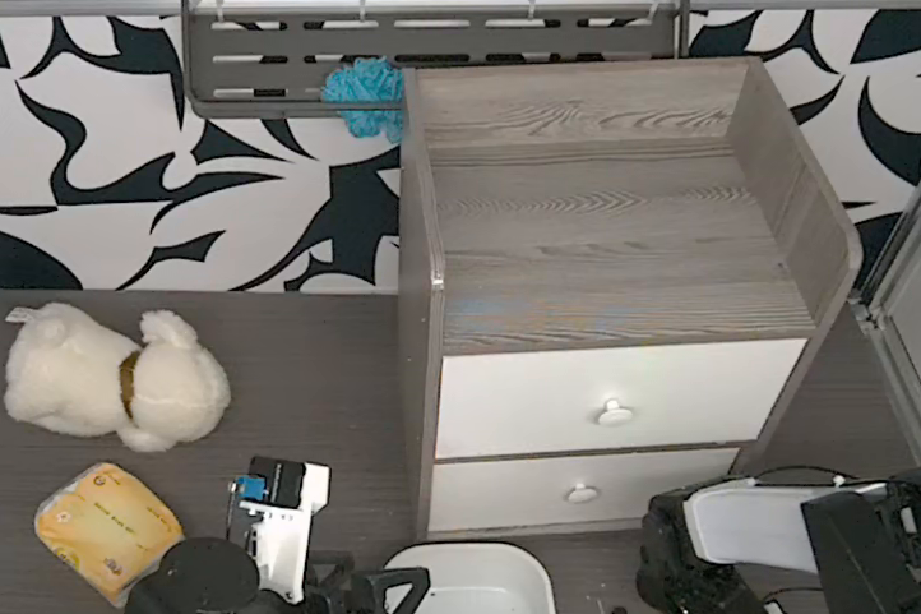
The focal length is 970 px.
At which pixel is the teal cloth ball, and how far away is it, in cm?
(370, 95), 92.1 cm
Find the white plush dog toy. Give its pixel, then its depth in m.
(68, 373), 0.999 m
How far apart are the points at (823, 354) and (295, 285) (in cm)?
67.5
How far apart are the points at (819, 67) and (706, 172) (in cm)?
26.7
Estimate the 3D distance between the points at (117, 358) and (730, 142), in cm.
65.3
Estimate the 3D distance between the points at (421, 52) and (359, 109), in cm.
9.4
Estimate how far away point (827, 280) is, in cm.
73.5
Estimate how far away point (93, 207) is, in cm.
117.3
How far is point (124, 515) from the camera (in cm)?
97.8
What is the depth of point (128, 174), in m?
1.134
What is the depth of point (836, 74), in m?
1.043
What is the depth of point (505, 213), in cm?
85.3
